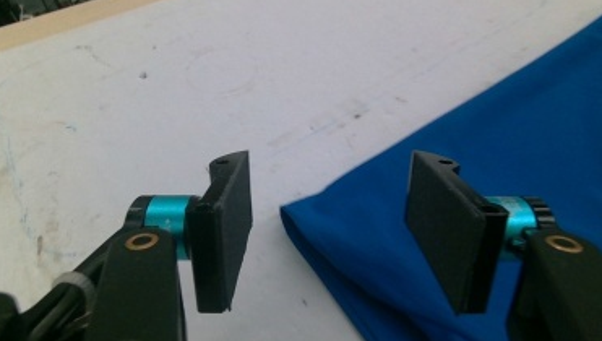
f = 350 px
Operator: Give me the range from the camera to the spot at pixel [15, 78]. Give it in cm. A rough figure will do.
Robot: 25 centimetres
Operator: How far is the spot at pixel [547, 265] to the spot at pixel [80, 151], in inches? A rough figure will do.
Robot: 9 inches
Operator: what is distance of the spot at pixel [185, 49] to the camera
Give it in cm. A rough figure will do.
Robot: 26 centimetres
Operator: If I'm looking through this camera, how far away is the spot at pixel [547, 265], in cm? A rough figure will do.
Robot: 6 centimetres
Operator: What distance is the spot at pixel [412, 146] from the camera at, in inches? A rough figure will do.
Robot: 8 inches
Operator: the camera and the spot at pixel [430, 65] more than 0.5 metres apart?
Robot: no
